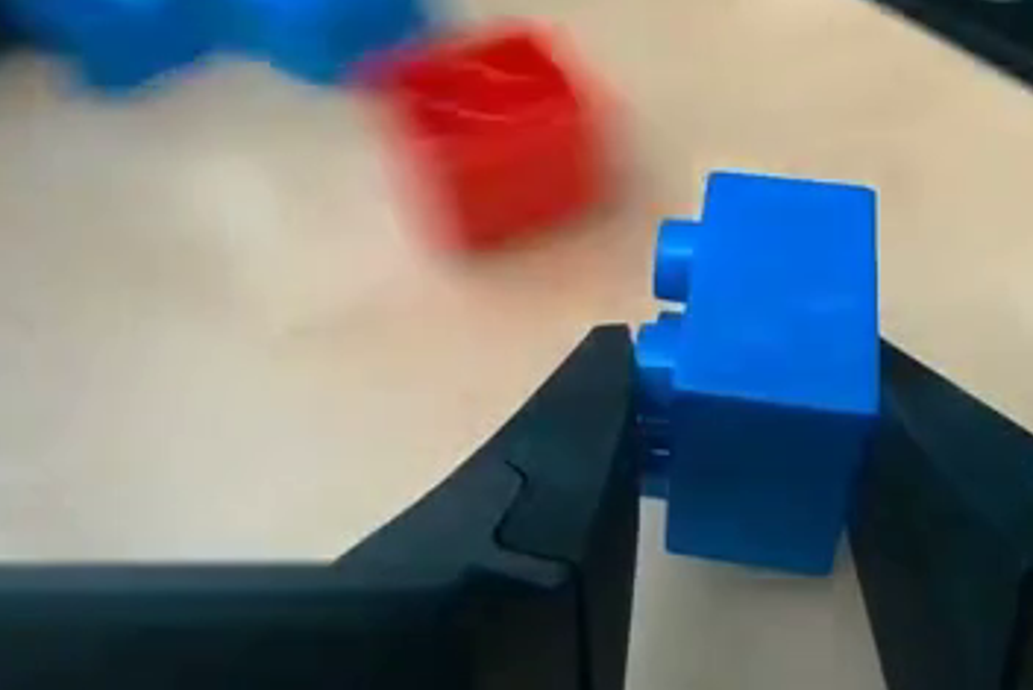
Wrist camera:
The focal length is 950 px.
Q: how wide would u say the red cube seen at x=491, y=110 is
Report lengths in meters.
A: 0.030 m
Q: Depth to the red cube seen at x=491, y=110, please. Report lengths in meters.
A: 0.153 m
